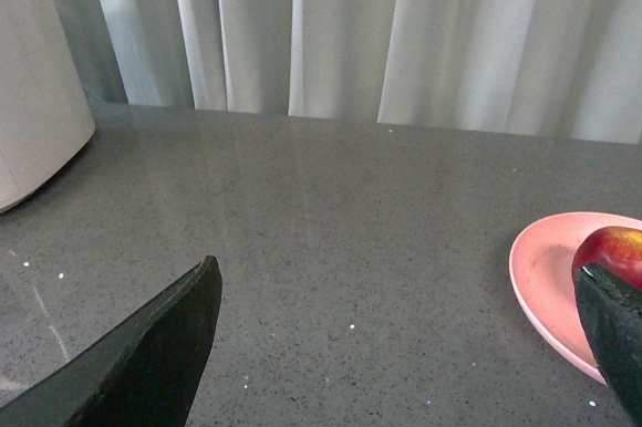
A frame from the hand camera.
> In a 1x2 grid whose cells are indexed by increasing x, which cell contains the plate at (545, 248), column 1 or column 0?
Column 1
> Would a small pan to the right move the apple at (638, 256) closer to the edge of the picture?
No
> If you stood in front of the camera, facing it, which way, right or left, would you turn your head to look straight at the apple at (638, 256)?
Left
